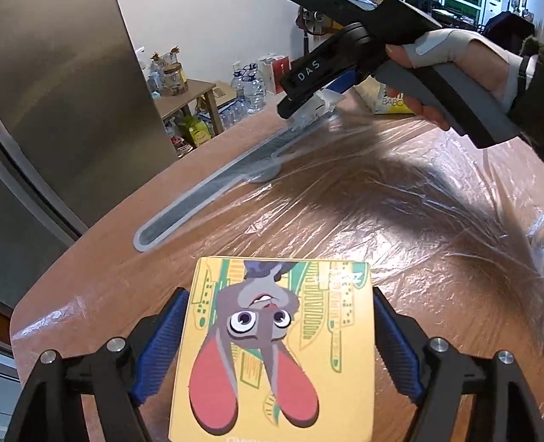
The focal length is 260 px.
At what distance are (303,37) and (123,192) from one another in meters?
2.238

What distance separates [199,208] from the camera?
22.8cm

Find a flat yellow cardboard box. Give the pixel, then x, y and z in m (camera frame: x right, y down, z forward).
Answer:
[274,358], at (0.001, 0.049, 0.084)

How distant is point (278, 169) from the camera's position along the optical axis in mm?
246

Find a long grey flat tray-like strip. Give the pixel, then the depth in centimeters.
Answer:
[211, 188], 24.1 centimeters

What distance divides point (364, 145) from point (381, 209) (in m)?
0.084

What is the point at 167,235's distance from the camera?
21.5 cm

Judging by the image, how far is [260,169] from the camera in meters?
0.248

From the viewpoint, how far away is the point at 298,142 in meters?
0.267

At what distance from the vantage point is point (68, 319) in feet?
0.570

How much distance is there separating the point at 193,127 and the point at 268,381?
61.20 inches

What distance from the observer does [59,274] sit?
202 mm

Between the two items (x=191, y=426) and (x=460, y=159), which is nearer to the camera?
(x=191, y=426)

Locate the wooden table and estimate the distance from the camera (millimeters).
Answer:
[109,264], 203 millimeters

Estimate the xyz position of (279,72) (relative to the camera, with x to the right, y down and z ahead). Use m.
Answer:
(0.056, -1.169, 1.825)

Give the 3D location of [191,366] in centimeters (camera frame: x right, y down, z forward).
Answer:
(-3.0, 5.4, 8.4)

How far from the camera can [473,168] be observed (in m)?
0.229

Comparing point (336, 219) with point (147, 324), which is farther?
point (336, 219)

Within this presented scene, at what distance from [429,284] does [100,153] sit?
33.19 inches

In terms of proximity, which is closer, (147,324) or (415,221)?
(147,324)
